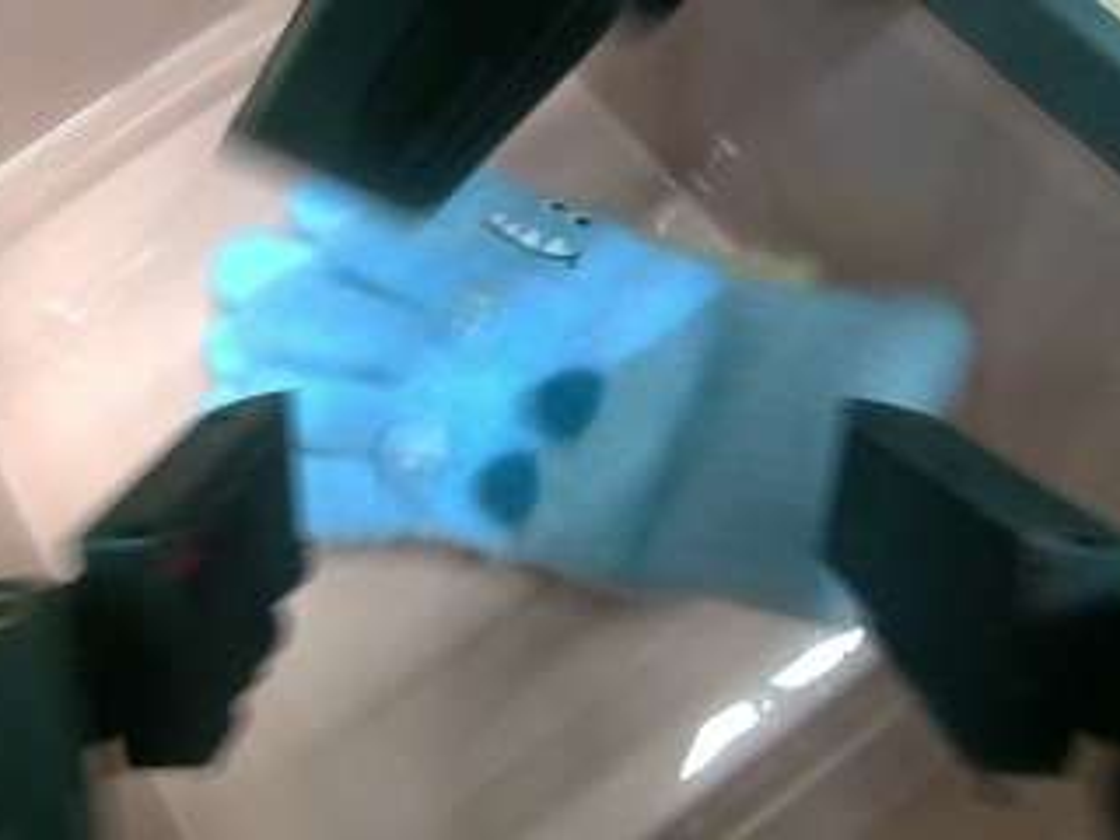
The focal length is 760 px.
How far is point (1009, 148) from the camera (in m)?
0.106
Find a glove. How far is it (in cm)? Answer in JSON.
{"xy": [523, 411], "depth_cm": 14.6}
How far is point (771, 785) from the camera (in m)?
0.146
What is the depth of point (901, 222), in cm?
13.2
